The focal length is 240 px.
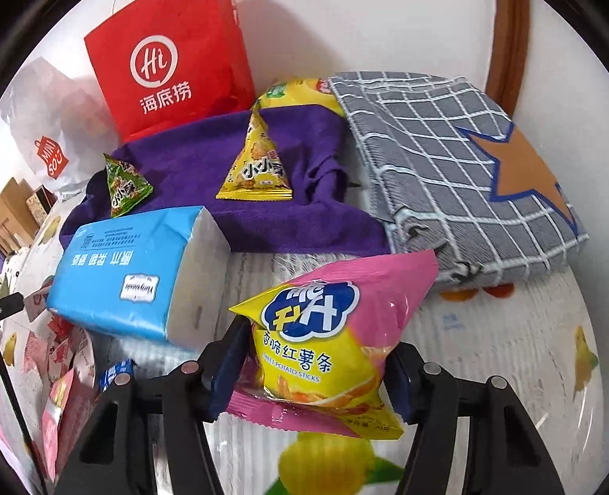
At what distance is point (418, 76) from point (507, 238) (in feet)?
0.948

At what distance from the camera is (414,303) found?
9.0 centimetres

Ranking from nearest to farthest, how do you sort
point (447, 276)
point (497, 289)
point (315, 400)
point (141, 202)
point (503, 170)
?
point (315, 400), point (447, 276), point (497, 289), point (503, 170), point (141, 202)

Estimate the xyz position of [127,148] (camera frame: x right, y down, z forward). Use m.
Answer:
(-0.294, -0.167, 0.299)

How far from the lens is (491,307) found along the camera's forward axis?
0.452 feet

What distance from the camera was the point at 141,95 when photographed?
0.246m

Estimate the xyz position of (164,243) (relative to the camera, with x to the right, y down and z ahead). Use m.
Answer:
(-0.080, -0.003, 0.123)

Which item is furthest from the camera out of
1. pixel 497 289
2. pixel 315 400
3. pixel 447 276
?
pixel 497 289

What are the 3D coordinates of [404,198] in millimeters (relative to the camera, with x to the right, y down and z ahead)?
(65, -33, 147)

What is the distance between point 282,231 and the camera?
0.549ft

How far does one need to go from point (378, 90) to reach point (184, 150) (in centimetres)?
28.7

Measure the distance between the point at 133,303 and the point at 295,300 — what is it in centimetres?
8.8

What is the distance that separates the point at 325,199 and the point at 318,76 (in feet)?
1.066

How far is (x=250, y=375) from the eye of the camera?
3.75 inches

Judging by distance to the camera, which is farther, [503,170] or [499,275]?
[503,170]

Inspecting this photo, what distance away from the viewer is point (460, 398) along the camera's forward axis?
57 millimetres

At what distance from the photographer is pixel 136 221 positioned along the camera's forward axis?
0.446 feet

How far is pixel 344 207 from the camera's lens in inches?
6.36

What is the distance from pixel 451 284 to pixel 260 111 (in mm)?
299

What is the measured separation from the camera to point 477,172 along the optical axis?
197 millimetres

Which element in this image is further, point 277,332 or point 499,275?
point 499,275

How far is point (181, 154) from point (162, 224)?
222mm

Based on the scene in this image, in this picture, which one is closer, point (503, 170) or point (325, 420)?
point (325, 420)
